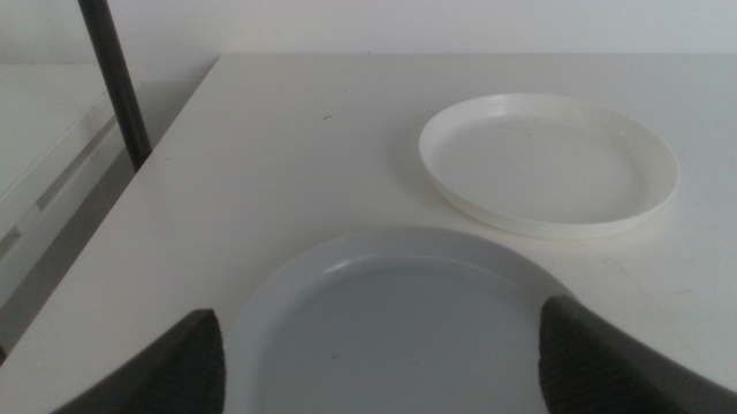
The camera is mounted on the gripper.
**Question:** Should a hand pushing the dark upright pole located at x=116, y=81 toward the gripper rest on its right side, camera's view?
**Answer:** No.

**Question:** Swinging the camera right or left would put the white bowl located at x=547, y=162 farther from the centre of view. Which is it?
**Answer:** Left.

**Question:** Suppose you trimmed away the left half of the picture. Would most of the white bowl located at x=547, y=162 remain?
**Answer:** Yes.

